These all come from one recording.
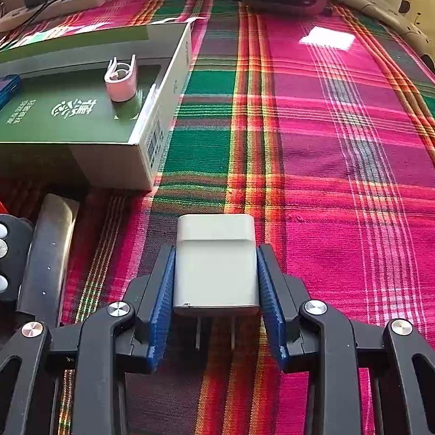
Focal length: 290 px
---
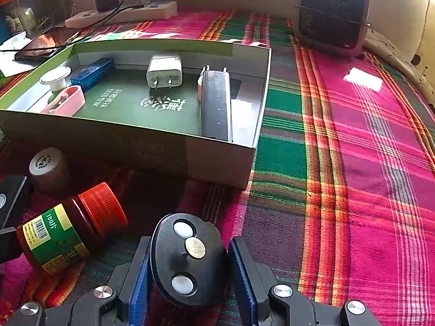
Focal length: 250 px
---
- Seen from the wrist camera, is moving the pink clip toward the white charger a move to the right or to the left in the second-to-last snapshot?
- Right
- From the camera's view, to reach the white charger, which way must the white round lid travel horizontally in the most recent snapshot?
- Right
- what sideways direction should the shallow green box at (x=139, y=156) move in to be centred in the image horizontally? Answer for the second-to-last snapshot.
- Right
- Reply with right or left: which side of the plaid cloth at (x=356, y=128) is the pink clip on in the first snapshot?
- Left
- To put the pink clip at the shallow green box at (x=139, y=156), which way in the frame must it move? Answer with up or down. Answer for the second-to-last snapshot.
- Down
